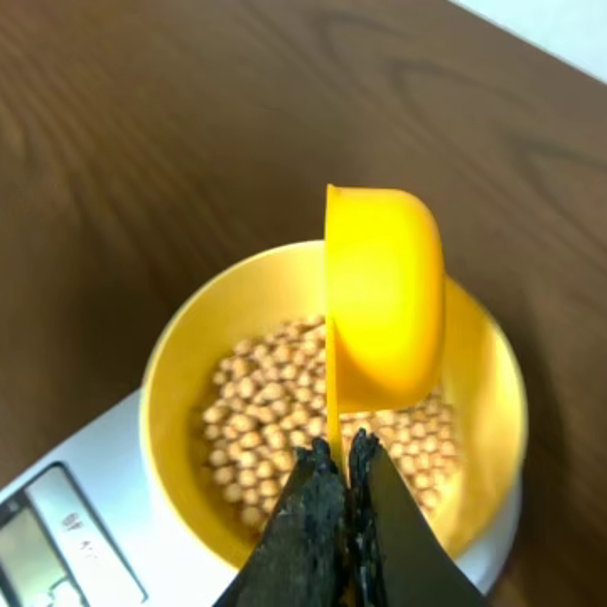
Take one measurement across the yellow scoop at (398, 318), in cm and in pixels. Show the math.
True size ≈ 2.8 cm
Edge pixels: (325, 320), (445, 318)
Size in the image = √((445 − 325)² + (320 − 318)²) = 120 px
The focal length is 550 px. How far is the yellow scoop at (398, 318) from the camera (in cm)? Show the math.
Depth = focal length × true size / size in the image = 550 × 2.8 / 120 = 12.8 cm
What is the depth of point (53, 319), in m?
0.280
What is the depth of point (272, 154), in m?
0.348
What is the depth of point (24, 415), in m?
0.252
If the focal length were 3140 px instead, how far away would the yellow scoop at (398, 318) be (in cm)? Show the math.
Depth = focal length × true size / size in the image = 3140 × 2.8 / 120 = 73.3 cm
